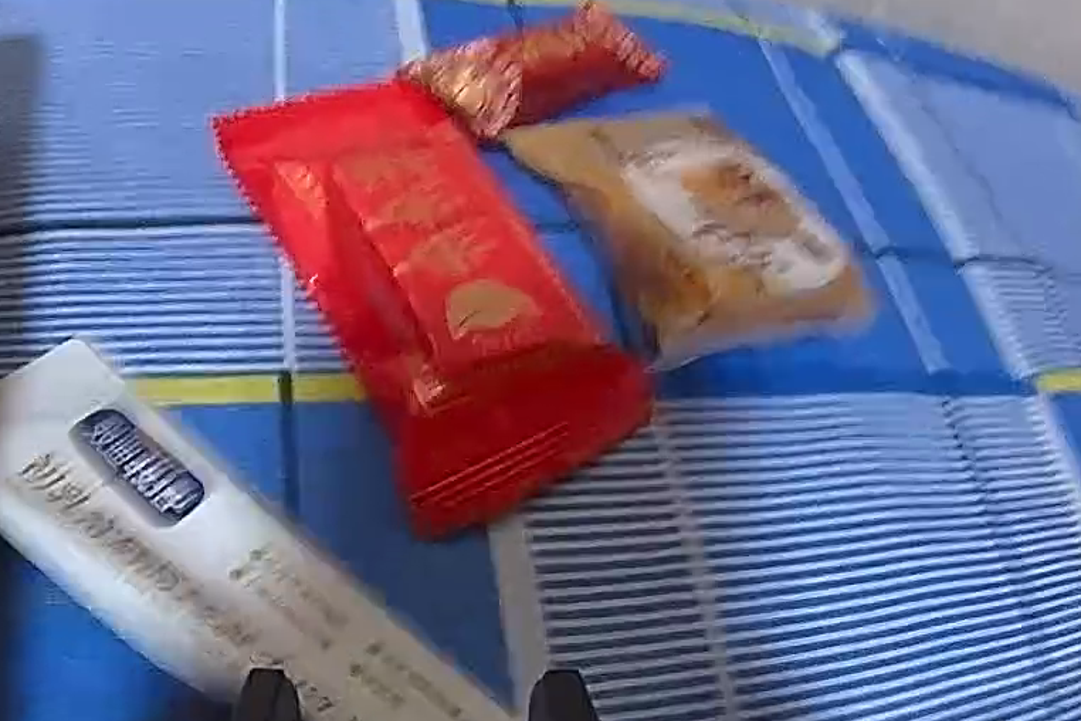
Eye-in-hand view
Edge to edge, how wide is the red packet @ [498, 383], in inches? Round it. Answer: 2 inches.
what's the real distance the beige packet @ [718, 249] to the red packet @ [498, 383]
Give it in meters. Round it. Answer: 0.06 meters.
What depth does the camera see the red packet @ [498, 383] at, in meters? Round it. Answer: 0.17 meters.
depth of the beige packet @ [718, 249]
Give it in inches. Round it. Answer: 7 inches.
